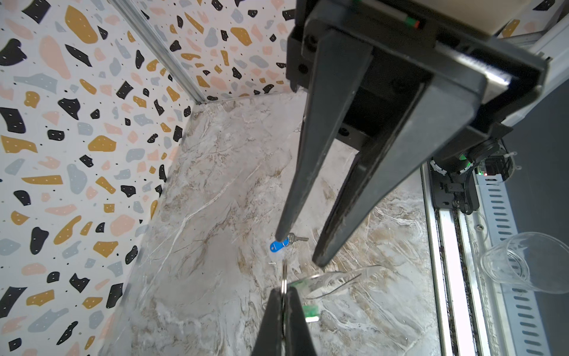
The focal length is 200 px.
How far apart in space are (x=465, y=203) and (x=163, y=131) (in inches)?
32.63

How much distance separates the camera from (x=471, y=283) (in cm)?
34.1

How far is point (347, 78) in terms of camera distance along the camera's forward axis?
2.94 inches

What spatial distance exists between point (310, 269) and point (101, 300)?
55.0 cm

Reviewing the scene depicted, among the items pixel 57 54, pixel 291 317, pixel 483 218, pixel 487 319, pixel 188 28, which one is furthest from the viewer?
pixel 188 28

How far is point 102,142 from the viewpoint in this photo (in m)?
0.512

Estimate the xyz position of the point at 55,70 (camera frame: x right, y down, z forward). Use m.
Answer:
(-0.488, -0.239, 0.432)

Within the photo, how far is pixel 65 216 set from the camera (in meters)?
0.451

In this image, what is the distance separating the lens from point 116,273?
54.6 cm

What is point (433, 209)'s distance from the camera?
399 millimetres

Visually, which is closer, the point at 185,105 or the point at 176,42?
the point at 176,42

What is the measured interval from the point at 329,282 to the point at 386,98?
0.388 meters

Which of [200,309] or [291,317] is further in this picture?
[200,309]

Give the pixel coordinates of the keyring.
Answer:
[280,245]

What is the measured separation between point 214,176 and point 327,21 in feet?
1.880

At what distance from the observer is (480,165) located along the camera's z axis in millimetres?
406

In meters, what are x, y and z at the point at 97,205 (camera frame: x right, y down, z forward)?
(-0.467, 0.041, 0.506)

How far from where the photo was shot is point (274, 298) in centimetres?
8.5
